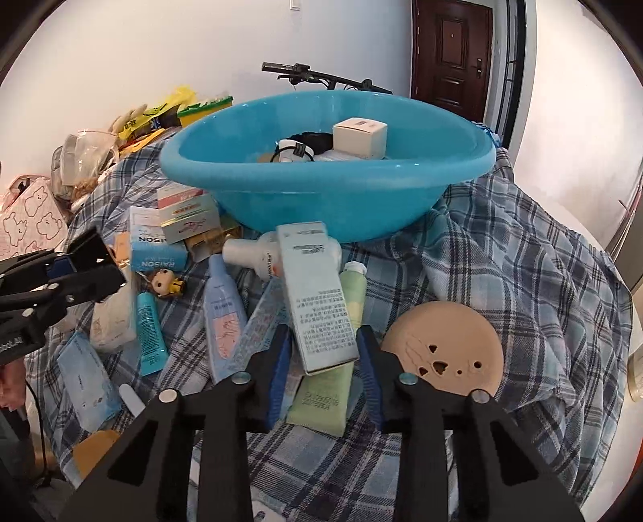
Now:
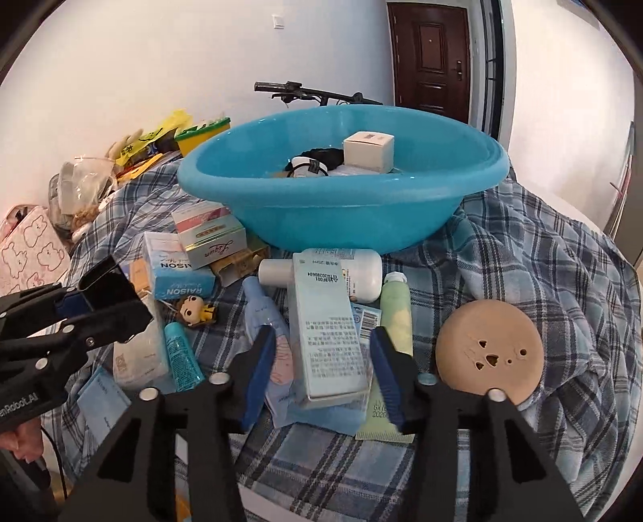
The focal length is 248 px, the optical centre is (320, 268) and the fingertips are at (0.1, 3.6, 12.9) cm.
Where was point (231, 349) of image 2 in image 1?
[192, 321]
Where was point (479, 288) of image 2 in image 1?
[443, 288]
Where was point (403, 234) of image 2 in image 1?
[376, 224]
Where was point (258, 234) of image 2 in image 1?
[233, 214]
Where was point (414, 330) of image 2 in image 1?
[366, 323]
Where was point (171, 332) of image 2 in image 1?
[142, 301]
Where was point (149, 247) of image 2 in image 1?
[131, 221]
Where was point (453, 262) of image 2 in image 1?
[417, 257]
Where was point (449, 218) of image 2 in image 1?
[427, 212]
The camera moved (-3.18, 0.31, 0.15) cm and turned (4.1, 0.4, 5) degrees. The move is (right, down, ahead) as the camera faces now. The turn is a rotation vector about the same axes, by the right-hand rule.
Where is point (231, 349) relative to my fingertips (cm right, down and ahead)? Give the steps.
Match in image 1: (192, 321)
Lens distortion: too large to triangulate
Depth ≈ 16.5 cm
Right of the camera ≈ -6.4 cm
Down from the camera ≈ 5.9 cm
From the fingertips = (right, down, depth) - fingertips = (-6.4, 5.9, 16.5) - (0.1, 3.6, 12.9) = (-6.5, 2.3, 3.6) cm
Between the fingers? no
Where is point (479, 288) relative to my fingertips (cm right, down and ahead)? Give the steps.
Match in image 1: (443, 288)
Lens distortion: too large to triangulate
Depth ≈ 15.7 cm
Right of the camera ≈ 11.9 cm
Down from the camera ≈ 1.5 cm
From the fingertips = (right, down, depth) - fingertips = (11.9, 1.5, 15.7) - (0.1, 3.6, 12.9) = (11.8, -2.1, 2.8) cm
Between the fingers? no
